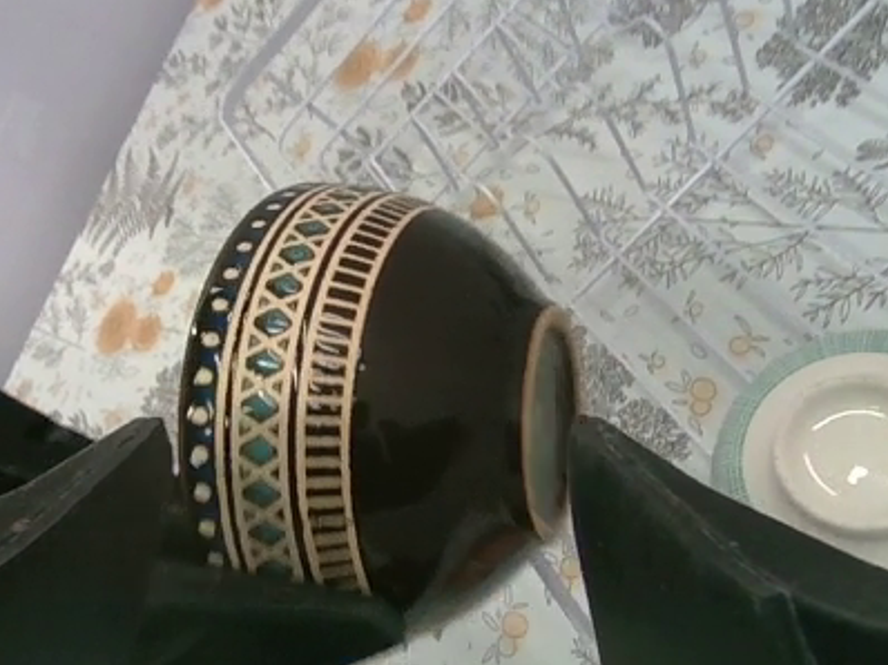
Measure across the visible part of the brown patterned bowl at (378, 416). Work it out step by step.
True size ≈ 7.8 cm
Edges: (330, 586), (437, 210)
Size in the image = √((437 - 330)² + (586 - 210)²) = 391 px
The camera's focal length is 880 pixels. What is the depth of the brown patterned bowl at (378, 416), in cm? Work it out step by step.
Distance from the camera = focal length · true size / size in the image = 880 · 7.8 / 391 = 17.6 cm
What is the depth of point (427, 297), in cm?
16.7
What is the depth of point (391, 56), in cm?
57.6
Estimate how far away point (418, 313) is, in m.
0.166
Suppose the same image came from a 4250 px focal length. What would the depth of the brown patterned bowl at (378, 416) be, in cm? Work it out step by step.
Distance from the camera = focal length · true size / size in the image = 4250 · 7.8 / 391 = 84.8 cm
